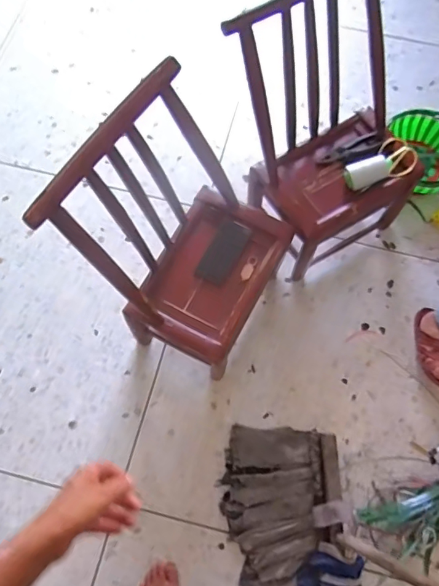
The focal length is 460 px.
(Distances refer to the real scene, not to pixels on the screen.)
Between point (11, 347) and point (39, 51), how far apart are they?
1.095 m

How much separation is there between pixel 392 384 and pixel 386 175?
0.572 m

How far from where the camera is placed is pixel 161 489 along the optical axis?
119.8 centimetres

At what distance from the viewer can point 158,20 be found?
5.701 feet

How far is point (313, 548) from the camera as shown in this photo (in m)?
1.120

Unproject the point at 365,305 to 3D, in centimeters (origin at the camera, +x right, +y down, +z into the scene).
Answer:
(43.3, 3.7, 136.8)

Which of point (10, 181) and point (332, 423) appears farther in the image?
point (10, 181)

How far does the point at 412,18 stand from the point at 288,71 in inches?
45.58

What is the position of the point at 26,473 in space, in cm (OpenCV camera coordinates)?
(-50.6, 47.3, 120.9)

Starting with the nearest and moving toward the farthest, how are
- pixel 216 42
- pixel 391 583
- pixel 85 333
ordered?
pixel 391 583 < pixel 85 333 < pixel 216 42

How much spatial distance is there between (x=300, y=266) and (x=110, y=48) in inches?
44.02

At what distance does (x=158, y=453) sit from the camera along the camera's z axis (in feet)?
4.027

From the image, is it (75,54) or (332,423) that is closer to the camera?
(332,423)

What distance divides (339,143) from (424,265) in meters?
0.468

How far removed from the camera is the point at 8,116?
1596 millimetres

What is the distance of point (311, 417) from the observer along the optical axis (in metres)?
1.262

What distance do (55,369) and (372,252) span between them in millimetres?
999

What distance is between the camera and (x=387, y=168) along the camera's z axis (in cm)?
116.9

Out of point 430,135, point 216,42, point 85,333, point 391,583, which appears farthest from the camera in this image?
point 216,42

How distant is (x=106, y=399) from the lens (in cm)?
126.9

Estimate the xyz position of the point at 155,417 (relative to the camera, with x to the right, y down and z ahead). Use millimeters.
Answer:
(-173, 338, 1259)

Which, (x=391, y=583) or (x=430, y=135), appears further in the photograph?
(x=430, y=135)

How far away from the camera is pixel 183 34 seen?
171.9 centimetres
